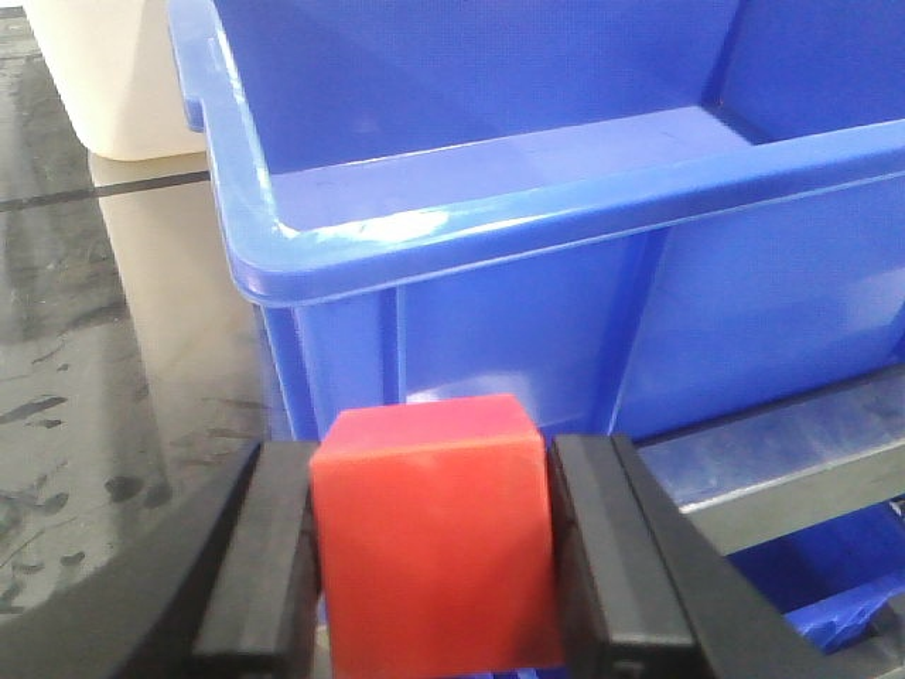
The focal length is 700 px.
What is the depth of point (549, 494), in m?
0.107
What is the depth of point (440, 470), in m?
0.099
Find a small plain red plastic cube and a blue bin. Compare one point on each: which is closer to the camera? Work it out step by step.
Small plain red plastic cube: at (431, 501), depth ≈ 9.9 cm
Blue bin: at (620, 212), depth ≈ 22.8 cm
Depths: 9.9 < 22.8
Closer to the camera: small plain red plastic cube
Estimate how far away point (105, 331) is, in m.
0.414
